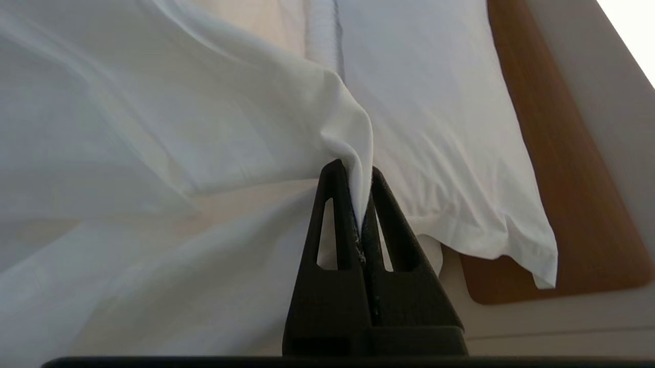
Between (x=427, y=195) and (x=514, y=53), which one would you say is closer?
(x=427, y=195)

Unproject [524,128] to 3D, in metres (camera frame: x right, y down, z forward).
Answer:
(0.401, -0.117, 0.672)

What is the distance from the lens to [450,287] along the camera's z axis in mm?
722

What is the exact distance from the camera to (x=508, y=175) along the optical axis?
54.9cm

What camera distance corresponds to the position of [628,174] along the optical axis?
0.57 meters

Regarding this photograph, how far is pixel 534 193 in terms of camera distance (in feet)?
1.85

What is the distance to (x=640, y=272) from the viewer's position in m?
0.52

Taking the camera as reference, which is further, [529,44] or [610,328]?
[529,44]

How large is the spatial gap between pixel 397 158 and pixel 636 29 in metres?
0.56

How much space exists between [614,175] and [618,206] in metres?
0.06

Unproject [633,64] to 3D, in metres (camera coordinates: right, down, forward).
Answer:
(0.583, -0.232, 0.628)

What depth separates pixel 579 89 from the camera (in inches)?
25.93

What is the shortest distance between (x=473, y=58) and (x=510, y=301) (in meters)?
0.47

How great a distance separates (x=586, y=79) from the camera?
0.66 meters

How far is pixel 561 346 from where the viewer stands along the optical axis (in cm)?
57.7

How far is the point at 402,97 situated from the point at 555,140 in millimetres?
334

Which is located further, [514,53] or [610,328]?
[514,53]

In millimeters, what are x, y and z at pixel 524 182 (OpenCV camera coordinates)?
(333, -4, 560)

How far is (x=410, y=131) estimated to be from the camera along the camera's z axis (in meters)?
0.54

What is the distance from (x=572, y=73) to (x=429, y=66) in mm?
328

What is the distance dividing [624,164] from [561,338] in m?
0.33
